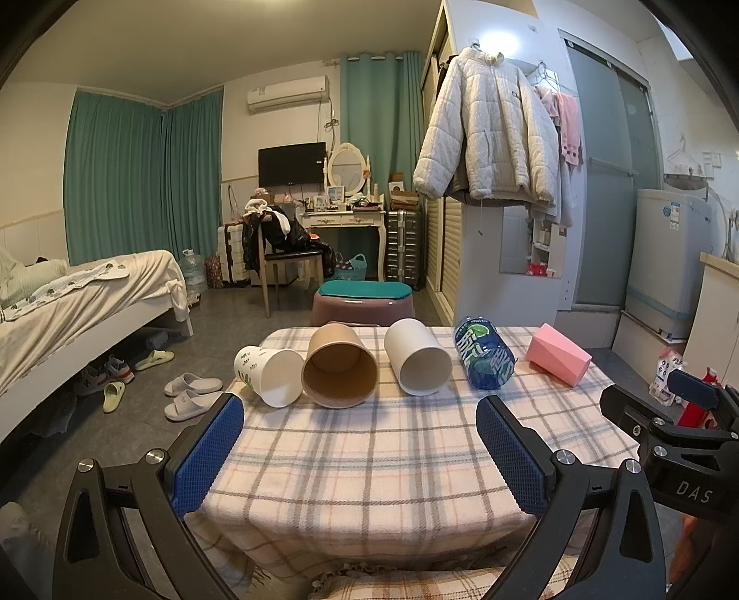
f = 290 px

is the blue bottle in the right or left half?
right
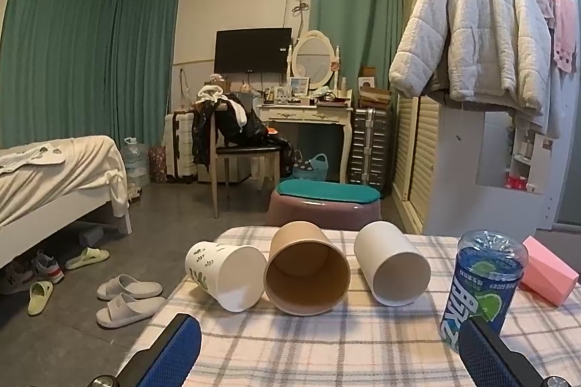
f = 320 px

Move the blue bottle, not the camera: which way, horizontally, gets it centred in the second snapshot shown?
left
